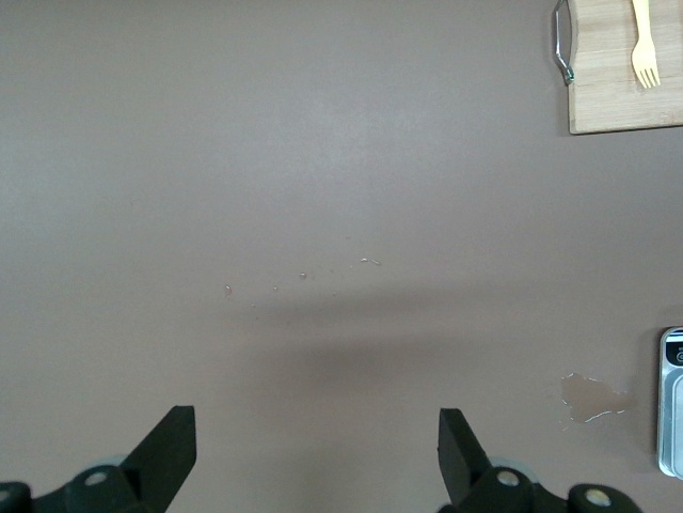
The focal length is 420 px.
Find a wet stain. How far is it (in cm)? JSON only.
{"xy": [591, 398], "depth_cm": 55.7}
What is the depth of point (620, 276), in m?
0.53
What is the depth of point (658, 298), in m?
0.53
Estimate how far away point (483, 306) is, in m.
0.55
